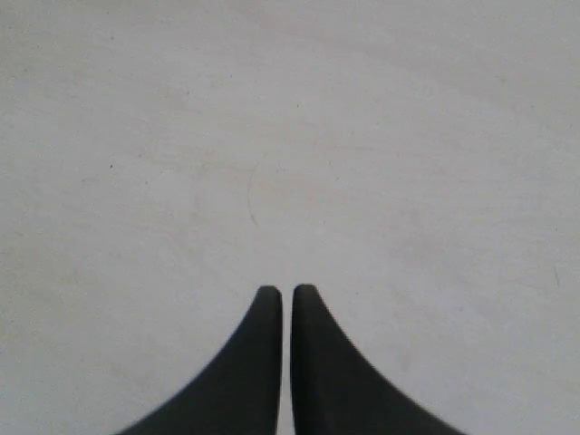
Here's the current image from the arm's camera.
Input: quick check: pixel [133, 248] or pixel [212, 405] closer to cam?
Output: Pixel [212, 405].
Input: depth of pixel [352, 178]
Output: 9.9 inches.
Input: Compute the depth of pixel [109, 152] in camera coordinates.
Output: 11.3 inches.
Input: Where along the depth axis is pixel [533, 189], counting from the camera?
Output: 9.1 inches.
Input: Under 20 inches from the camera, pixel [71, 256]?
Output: Yes.
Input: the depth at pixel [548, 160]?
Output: 9.0 inches.
